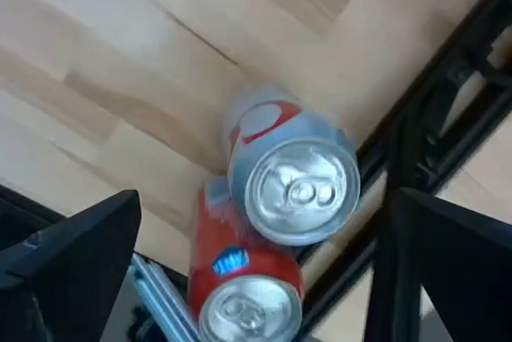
If the black frame rail at (435, 97) were picked up and set down right beside the silver can at (292, 180), would it have moved mostly toward the camera or away from the camera?
Answer: toward the camera
Dragging the mouse pointer from the black frame rail at (435, 97) to the silver can at (292, 180) in this image, which way would it move, right or left?
Answer: left
If the black frame rail at (435, 97) and the red can at (241, 289) exchange spots in this image, where does the black frame rail at (435, 97) sit relative to the red can at (241, 289), left or right?
Answer: left
